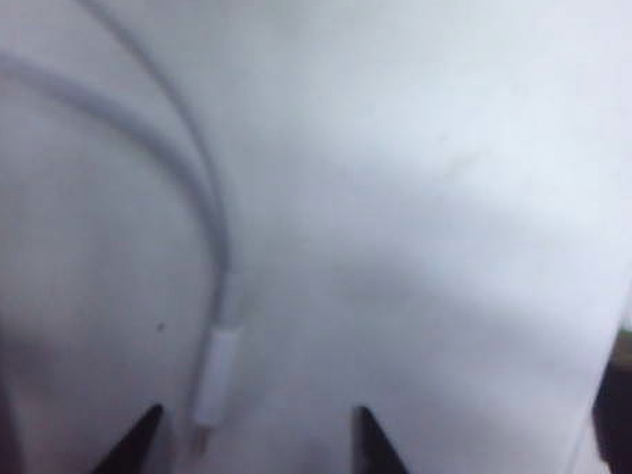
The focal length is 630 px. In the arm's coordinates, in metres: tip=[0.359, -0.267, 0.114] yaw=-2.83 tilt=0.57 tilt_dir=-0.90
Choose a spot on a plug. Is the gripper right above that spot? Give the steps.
Plug: pixel (215, 369)
Going straight down, the gripper lands at: (305, 362)
Offset right in the image ≈ -0.019 m
Offset up in the image ≈ -0.002 m
Image right, in the arm's axes = (cos(yaw), sin(yaw)) = (cos(-2.83), sin(-2.83)) = (-0.952, -0.307)
Image up, in the arm's axes = (-sin(yaw), cos(yaw)) = (0.307, -0.952)
Move = offset right × image right + offset up × image up = -0.019 × (-0.952, -0.307) + (-0.002) × (0.307, -0.952) = (0.017, 0.008) m
Goal = tip + move = (0.359, -0.267) + (0.017, 0.008) = (0.376, -0.259) m
Distance to move = √(0.017² + 0.008²) = 0.019 m
Lined up (within 0.02 m)? 0.019 < 0.02, so yes
